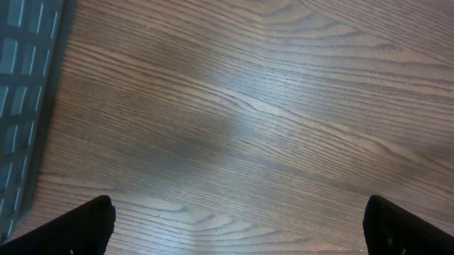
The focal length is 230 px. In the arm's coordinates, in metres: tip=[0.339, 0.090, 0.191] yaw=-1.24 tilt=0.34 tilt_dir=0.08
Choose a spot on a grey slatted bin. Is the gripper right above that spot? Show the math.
Grey slatted bin: at (35, 20)
Spot straight below the gripper: (213, 135)
Gap right in the image ≈ -0.149 m
Gap up in the image ≈ 0.110 m
Image right, in the arm's axes = (cos(yaw), sin(yaw)) = (cos(-1.24), sin(-1.24)) = (0.325, -0.946)
Image up, in the arm's axes = (-sin(yaw), cos(yaw)) = (0.946, 0.325)
Move = gap right × image right + gap up × image up = -0.149 × (0.325, -0.946) + 0.110 × (0.946, 0.325) = (0.056, 0.177) m
Goal = tip + move = (0.339, 0.090) + (0.056, 0.177) = (0.395, 0.267) m
Distance to move = √(0.056² + 0.177²) = 0.186 m
Lined up (within 0.02 m)? 0.186 ≥ 0.02, so no
